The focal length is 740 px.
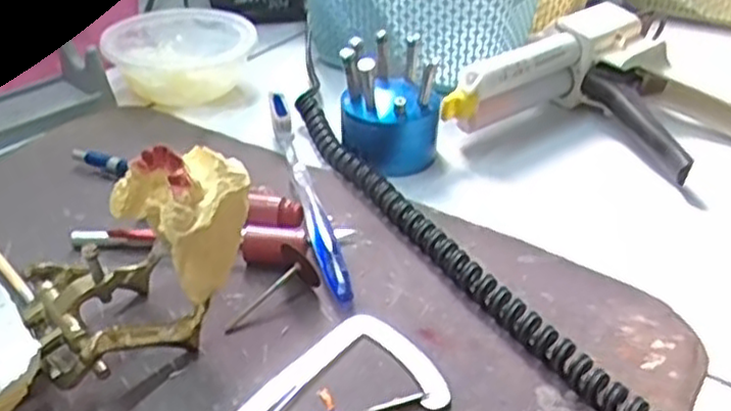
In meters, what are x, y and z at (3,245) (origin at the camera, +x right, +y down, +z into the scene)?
(-0.181, 0.020, 0.372)

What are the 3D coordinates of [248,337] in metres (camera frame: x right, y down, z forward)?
(-0.051, 0.057, 0.322)

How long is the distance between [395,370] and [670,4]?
50.1 cm

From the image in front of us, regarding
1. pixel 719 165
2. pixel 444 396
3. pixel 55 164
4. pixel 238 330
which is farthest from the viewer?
pixel 719 165

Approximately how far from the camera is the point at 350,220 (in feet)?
1.30

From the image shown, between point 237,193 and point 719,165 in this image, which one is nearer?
point 237,193

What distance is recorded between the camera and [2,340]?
0.896 feet

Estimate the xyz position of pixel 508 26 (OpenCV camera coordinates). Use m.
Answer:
(0.096, -0.120, 0.498)

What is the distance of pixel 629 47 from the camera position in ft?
1.61

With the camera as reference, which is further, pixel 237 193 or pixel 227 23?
pixel 227 23

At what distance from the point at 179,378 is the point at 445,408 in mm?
108

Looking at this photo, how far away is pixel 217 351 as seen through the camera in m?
0.32

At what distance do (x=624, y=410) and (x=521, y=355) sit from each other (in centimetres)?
5.1

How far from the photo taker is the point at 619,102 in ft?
1.54

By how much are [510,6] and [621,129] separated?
107mm

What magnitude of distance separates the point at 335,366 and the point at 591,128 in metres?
0.28

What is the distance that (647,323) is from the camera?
1.089 ft

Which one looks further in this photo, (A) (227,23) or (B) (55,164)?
(A) (227,23)

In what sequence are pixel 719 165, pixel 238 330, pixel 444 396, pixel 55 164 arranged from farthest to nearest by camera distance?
1. pixel 719 165
2. pixel 55 164
3. pixel 238 330
4. pixel 444 396

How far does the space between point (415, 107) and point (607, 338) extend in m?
0.17

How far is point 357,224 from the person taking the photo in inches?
15.46

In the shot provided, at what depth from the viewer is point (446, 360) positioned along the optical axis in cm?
31.2

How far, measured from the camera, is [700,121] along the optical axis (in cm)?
48.1
